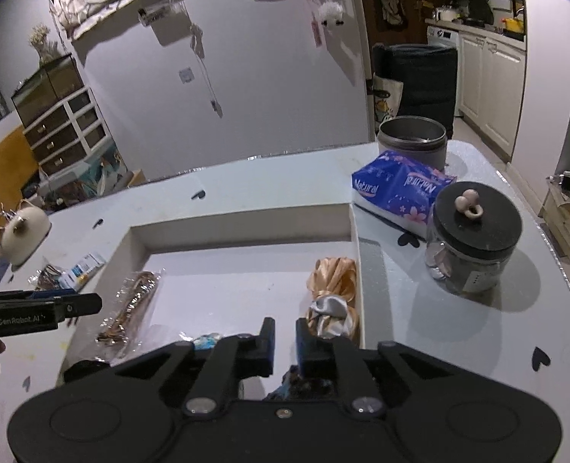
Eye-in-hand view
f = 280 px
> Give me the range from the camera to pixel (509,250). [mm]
Depth: 200 mm.
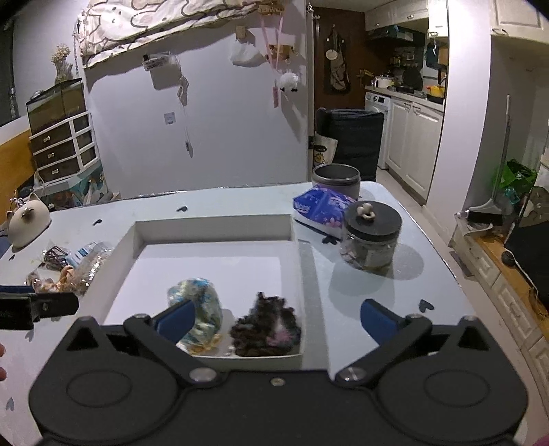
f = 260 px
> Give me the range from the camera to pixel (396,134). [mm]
Depth: 2216 mm.
